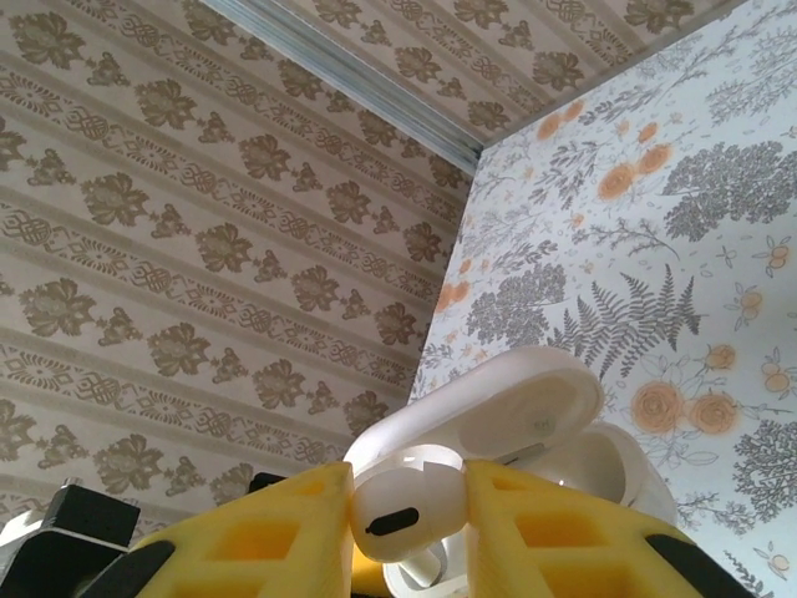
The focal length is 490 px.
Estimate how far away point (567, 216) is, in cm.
53.5
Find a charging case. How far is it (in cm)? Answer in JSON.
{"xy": [521, 411], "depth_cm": 9.4}
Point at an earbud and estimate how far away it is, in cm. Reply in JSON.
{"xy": [407, 507], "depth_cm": 8.0}
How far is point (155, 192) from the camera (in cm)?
60.5
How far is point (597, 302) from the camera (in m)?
0.450
